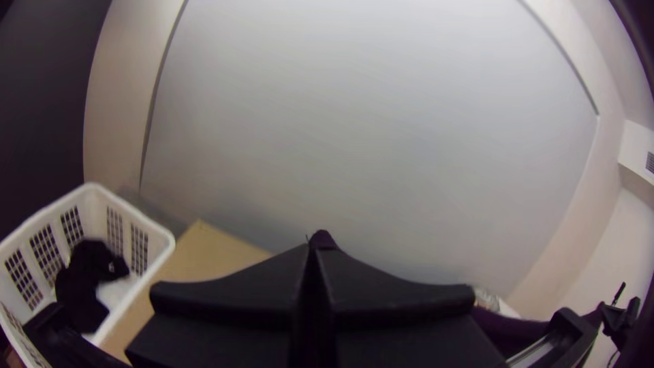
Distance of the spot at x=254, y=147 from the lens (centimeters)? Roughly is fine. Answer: 71 centimetres.
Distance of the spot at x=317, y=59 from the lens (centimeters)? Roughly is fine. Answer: 60 centimetres.
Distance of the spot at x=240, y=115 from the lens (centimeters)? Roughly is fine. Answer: 68 centimetres.
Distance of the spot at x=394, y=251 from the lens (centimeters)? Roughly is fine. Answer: 78 centimetres.
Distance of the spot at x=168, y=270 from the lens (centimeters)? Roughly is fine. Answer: 47 centimetres.
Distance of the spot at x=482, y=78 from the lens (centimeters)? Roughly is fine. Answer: 53 centimetres.
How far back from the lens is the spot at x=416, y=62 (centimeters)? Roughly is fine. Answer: 56 centimetres.
